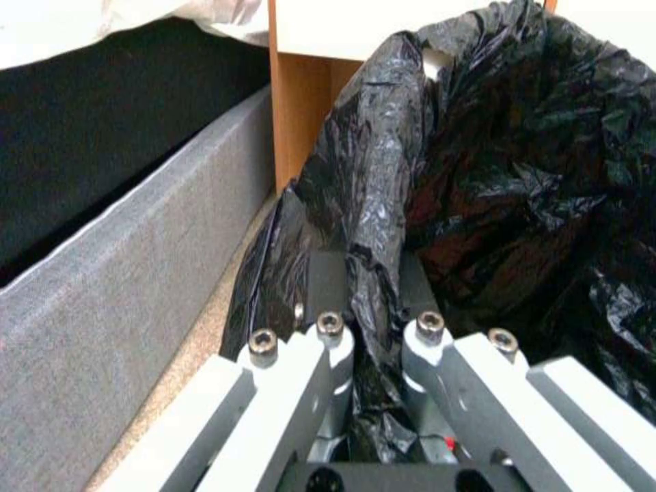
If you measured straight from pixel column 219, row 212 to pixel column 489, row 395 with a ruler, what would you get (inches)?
20.3

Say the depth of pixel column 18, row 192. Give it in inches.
10.8

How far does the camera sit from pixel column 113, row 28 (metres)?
0.298

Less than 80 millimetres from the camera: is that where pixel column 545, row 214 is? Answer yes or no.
No

